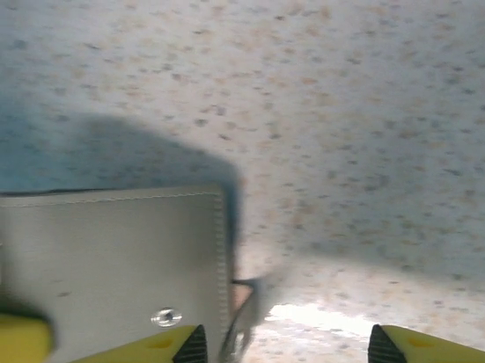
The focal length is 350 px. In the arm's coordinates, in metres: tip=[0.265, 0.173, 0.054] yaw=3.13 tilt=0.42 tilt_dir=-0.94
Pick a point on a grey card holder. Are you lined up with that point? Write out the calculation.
Grey card holder: pixel (118, 265)
Spot straight below the gripper: (317, 286)
Error right in the picture ≈ -0.067 m
Error up in the picture ≈ 0.012 m
Picture right, in the arm's axes = (cos(yaw), sin(yaw)) = (cos(3.13), sin(3.13)) = (-1.000, 0.012)
Picture up, in the arm's axes = (-sin(yaw), cos(yaw)) = (-0.012, -1.000)
Move = error right × picture right + error up × picture up = -0.067 × (-1.000, 0.012) + 0.012 × (-0.012, -1.000) = (0.067, -0.013) m
New position = tip + move = (0.265, 0.173) + (0.067, -0.013) = (0.332, 0.160) m
Length of the move = √(0.067² + (-0.013)²) = 0.068 m
Lined up (within 0.02 m)? 0.068 ≥ 0.02, so no
